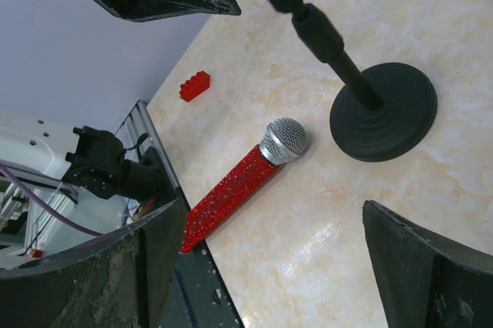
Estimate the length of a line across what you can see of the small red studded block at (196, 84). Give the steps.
Physical size ≈ 7.1 cm
Edges: (180, 97), (209, 75)
Apparent size = √((209 - 180)² + (97 - 75)²) = 36 px
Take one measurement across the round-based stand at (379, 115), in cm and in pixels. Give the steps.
Physical size ≈ 10.7 cm
Edges: (340, 148), (427, 77)
Apparent size = √((427 - 340)² + (148 - 77)²) = 112 px
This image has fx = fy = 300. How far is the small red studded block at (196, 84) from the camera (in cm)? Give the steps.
Depth = focal length · physical size / apparent size = 300 · 7.1 / 36 = 59.2 cm
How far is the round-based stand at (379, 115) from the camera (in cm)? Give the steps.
Depth = focal length · physical size / apparent size = 300 · 10.7 / 112 = 28.7 cm
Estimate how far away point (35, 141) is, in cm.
37.8
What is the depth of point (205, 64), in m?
0.596
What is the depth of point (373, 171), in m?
0.296
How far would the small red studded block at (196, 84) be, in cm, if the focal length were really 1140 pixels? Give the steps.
Depth = focal length · physical size / apparent size = 1140 · 7.1 / 36 = 224.8 cm
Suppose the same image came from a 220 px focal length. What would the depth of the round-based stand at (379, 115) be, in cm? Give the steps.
Depth = focal length · physical size / apparent size = 220 · 10.7 / 112 = 21.0 cm
